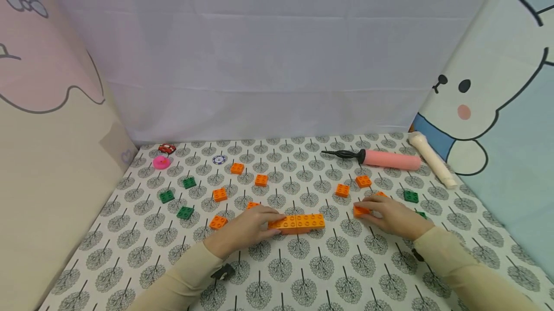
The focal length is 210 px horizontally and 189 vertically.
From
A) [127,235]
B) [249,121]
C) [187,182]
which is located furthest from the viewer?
[249,121]

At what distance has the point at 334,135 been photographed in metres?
0.740

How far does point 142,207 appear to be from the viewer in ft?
1.796

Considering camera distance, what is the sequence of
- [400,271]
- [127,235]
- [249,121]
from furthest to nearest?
[249,121] > [127,235] > [400,271]

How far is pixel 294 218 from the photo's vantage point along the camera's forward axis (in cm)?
46.9

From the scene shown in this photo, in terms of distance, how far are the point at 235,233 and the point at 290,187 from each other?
0.245 m

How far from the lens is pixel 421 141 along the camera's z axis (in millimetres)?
659

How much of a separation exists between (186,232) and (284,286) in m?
0.259

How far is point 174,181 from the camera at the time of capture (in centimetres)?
60.6

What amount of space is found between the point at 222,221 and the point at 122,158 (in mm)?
395

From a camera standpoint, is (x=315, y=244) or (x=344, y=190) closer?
(x=315, y=244)

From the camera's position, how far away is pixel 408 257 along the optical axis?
1.465 ft

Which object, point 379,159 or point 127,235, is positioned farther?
point 379,159

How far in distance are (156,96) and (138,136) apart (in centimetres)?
19.9

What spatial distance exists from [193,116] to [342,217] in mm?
538

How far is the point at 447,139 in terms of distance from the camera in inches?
24.90

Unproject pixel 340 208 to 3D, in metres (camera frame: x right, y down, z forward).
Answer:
(0.162, 0.152, 0.537)

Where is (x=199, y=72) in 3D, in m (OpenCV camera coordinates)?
(-0.205, -0.239, 0.540)

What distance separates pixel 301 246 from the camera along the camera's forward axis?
47.0cm

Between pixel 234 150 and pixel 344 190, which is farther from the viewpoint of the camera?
pixel 234 150

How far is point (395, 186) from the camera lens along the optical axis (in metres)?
0.580

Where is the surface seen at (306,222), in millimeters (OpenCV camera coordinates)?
(64, 166, 460)

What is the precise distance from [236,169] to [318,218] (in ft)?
0.938
